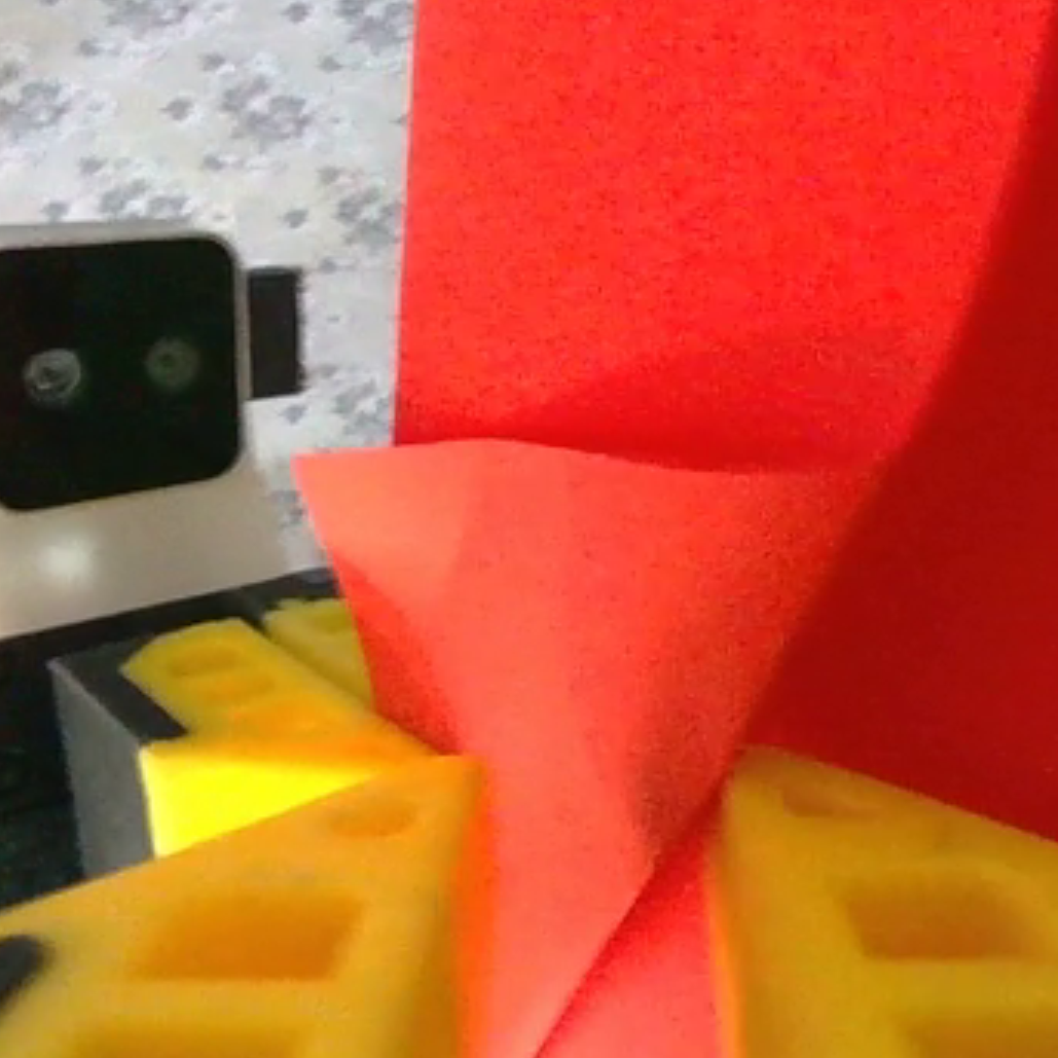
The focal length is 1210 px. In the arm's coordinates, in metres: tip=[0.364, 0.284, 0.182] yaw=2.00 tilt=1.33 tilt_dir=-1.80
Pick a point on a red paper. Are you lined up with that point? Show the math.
Red paper: at (575, 618)
Spot straight below the gripper: (645, 803)
Error right in the image ≈ -0.001 m
Error up in the image ≈ 0.015 m
Image right, in the arm's axes = (cos(yaw), sin(yaw)) = (cos(2.00), sin(2.00)) = (-0.416, 0.909)
Image up, in the arm's axes = (-sin(yaw), cos(yaw)) = (-0.909, -0.416)
Move = error right × image right + error up × image up = -0.001 × (-0.416, 0.909) + 0.015 × (-0.909, -0.416) = (-0.013, -0.007) m
Goal = tip + move = (0.364, 0.284) + (-0.013, -0.007) = (0.351, 0.277) m
Distance to move = √((-0.013)² + (-0.007)²) = 0.015 m
Lined up (within 0.02 m)? 0.015 < 0.02, so yes
